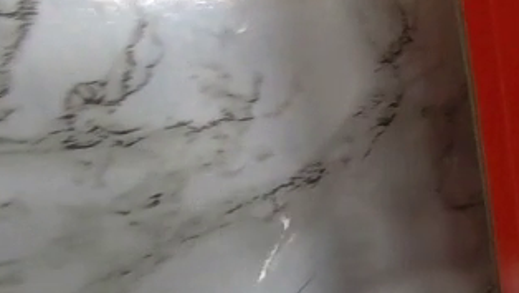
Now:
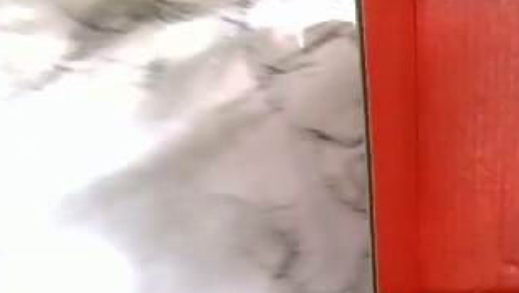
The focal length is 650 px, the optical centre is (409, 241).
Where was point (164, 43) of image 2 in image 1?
out of view
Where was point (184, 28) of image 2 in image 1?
out of view
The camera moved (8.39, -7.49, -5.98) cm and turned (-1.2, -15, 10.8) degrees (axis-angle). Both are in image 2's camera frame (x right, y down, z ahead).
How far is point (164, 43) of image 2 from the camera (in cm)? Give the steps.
Match in image 1: out of view, so can't triangulate
Depth by eye ≈ 22.8 cm
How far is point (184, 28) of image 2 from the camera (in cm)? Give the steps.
Match in image 1: out of view, so can't triangulate
Depth by eye ≈ 23.0 cm
